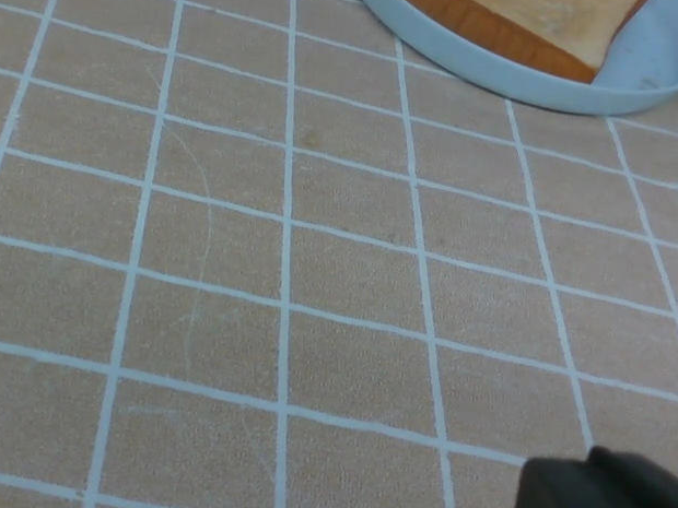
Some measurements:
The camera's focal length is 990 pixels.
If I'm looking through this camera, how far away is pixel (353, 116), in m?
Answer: About 0.380 m.
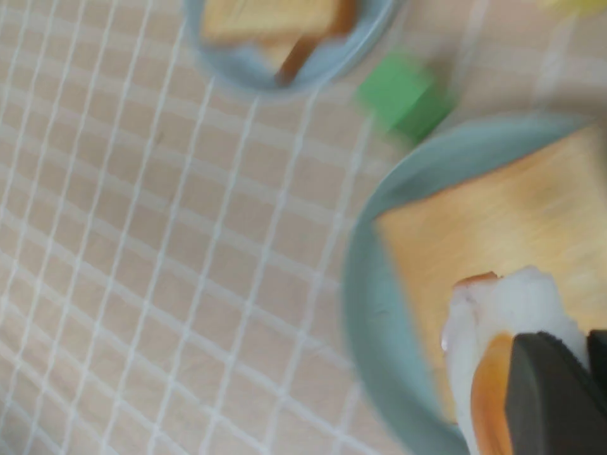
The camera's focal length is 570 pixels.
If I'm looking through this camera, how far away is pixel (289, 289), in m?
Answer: About 0.383 m.
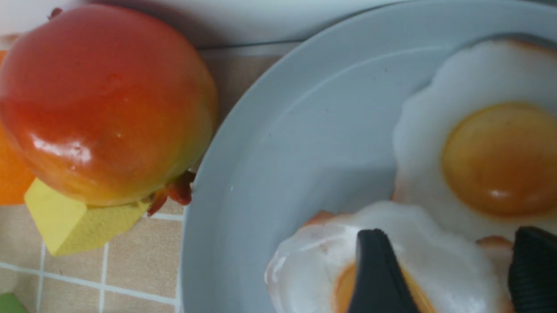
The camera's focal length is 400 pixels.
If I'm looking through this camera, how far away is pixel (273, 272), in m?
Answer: About 0.160 m.
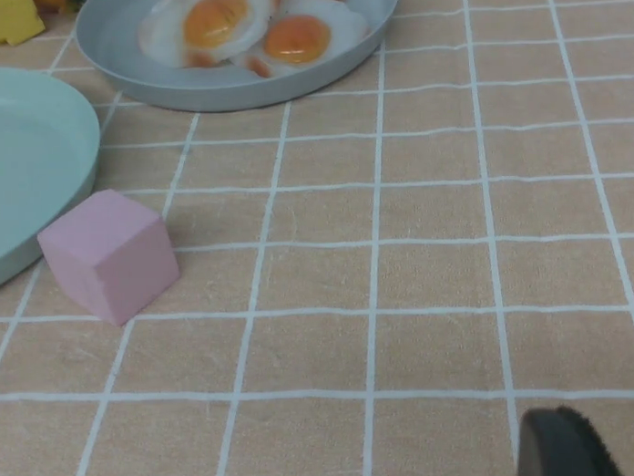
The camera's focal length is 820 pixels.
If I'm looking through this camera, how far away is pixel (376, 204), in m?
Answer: About 0.366 m.
